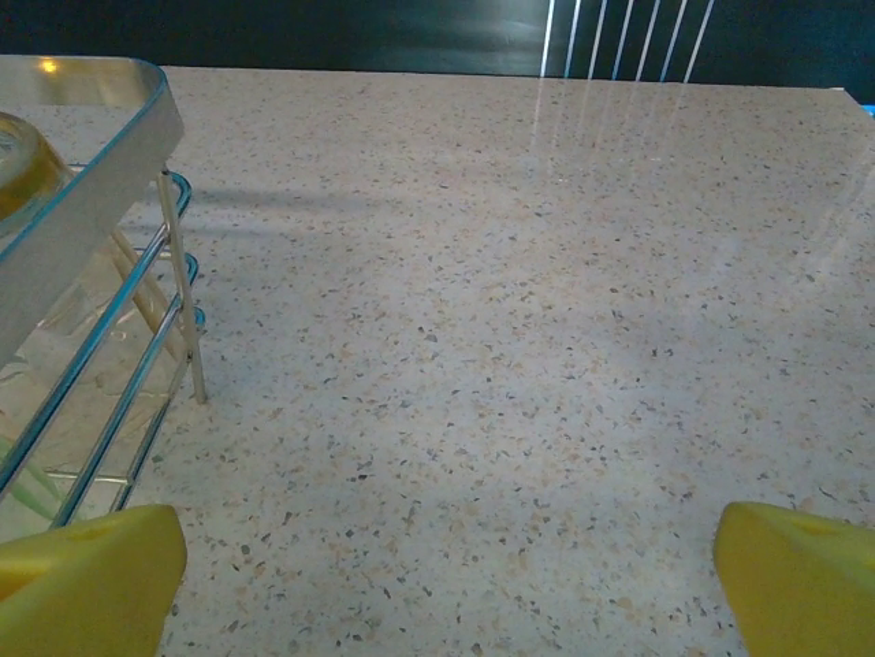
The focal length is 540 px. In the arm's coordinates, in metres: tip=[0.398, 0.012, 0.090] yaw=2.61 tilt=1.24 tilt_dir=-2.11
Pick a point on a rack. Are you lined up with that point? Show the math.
Rack: at (86, 211)
Where the gripper would land if it went straight down: (440, 656)
Gap right in the image ≈ -0.075 m
Gap up in the image ≈ 0.055 m
Image right, in the arm's axes = (cos(yaw), sin(yaw)) = (cos(2.61), sin(2.61)) = (-0.862, 0.507)
Image up, in the arm's axes = (-sin(yaw), cos(yaw)) = (-0.507, -0.862)
Move = gap right * image right + gap up * image up = -0.075 * (-0.862, 0.507) + 0.055 * (-0.507, -0.862) = (0.037, -0.085) m
Target = tip + move = (0.398, 0.012) + (0.037, -0.085) = (0.435, -0.073) m
Distance to move = sqrt(0.037^2 + (-0.085)^2) = 0.093 m
Lined up (within 0.02 m)? 0.093 >= 0.02, so no
